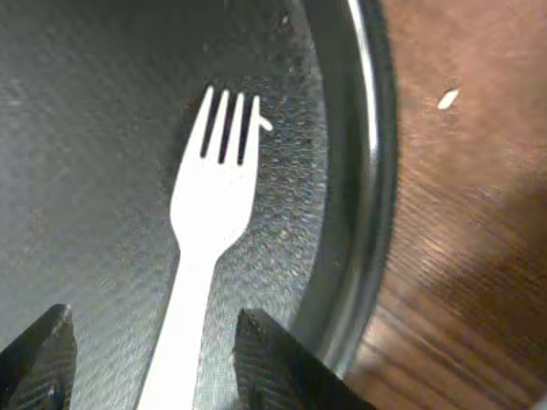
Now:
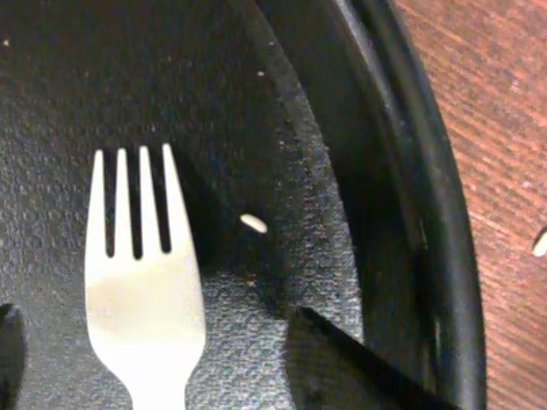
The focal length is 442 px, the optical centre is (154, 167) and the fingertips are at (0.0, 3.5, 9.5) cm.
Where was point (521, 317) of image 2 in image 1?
[428, 153]
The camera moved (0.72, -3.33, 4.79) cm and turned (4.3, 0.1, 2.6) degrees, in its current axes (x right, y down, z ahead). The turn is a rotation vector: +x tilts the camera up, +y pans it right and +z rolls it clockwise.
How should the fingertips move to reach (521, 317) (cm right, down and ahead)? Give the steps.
In image 1: (428, 153)
Lens distortion: small
Without the rotation = (428, 153) rotated by (-4.3, -0.1, -2.6) degrees = (427, 174)
Shift in y = 174 − 317 = -143 px
Pixels from centre = 174 − 167 = 7 px
Depth = (focal length × move down − pixels from centre × move ahead) / shift = (442 × (-3.33) − 7 × 4.79) / (-143) = (-1471.86 − 33.53) / (-143) = -1505.39 / (-143) = 10.5 cm
Right of the camera = (x − centre x) × depth / focal length = (521 − 154) × 10.5 / 442 = 8.7 cm
Down from the camera = (y − centre y) × depth / focal length = (317 − 167) × 10.5 / 442 = 3.6 cm
From the fingertips = (right, down, depth) − fingertips = (8.7, 3.6, 10.5) − (0.0, 3.5, 9.5) = (8.7, 0.1, 1.0) cm
If I closed now, would that point be between the fingertips? no
